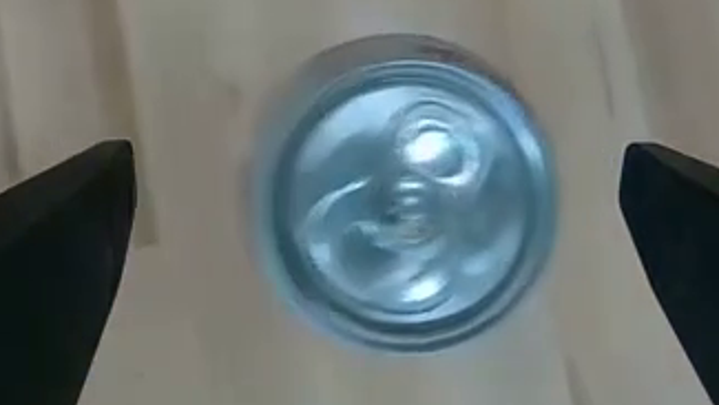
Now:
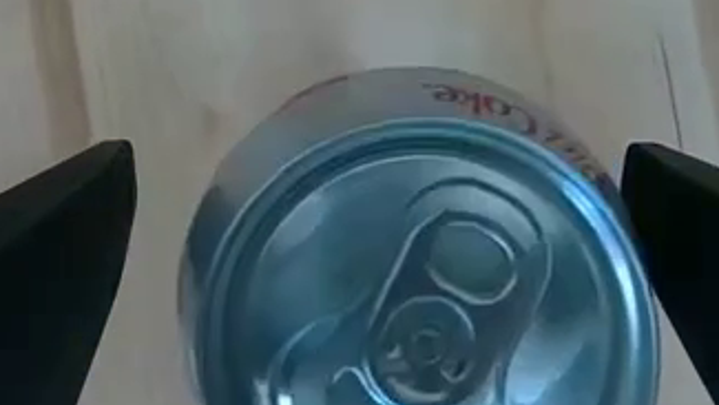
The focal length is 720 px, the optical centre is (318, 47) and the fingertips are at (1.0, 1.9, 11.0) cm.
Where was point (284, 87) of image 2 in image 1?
[292, 66]
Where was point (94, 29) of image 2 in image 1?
[137, 22]
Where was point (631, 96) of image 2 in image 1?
[572, 70]
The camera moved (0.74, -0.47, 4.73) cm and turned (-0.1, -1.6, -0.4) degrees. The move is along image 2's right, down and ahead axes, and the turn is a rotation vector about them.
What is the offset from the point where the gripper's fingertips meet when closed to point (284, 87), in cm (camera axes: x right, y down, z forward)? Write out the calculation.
Match in image 1: (292, 66)
Lens distortion: small
With the camera's turn undone = (292, 66) rotated by (0.1, 1.6, 0.4) degrees = (312, 65)
Shift in x = 312 - 284 = 28 px
Pixels from centre = 312 - 318 = -6 px
Depth = (focal length * move right - pixels from centre * move ahead) / shift = (720 * 0.74 - (-6) * 4.73) / 28 = (532.8 - (-28.38)) / 28 = 561.18 / 28 = 20.0 cm
Right of the camera = (x - centre x) * depth / focal length = (284 - 318) * 20.0 / 720 = -0.9 cm
Down from the camera = (y - centre y) * depth / focal length = (87 - 47) * 20.0 / 720 = 1.1 cm
From the fingertips = (right, down, depth) - fingertips = (-0.9, 1.1, 20.0) - (1.0, 1.9, 11.0) = (-1.9, -0.8, 9.0) cm
Is that point where the fingertips would close? no
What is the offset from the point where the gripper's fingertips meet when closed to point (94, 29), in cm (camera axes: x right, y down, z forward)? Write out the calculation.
Match in image 1: (137, 22)
Lens distortion: small
With the camera's turn undone = (137, 22) rotated by (0.1, 1.6, 0.4) degrees = (158, 20)
Shift in x = 158 - 94 = 64 px
Pixels from centre = 158 - 318 = -160 px
Depth = (focal length * move right - pixels from centre * move ahead) / shift = (720 * 0.74 - (-160) * 4.73) / 64 = (532.8 - (-756.8)) / 64 = 1289.6 / 64 = 20.1 cm
Right of the camera = (x - centre x) * depth / focal length = (94 - 318) * 20.1 / 720 = -6.3 cm
Down from the camera = (y - centre y) * depth / focal length = (29 - 47) * 20.1 / 720 = -0.5 cm
From the fingertips = (right, down, depth) - fingertips = (-6.3, -0.5, 20.1) - (1.0, 1.9, 11.0) = (-7.3, -2.4, 9.1) cm
Is that point where the fingertips would close? no
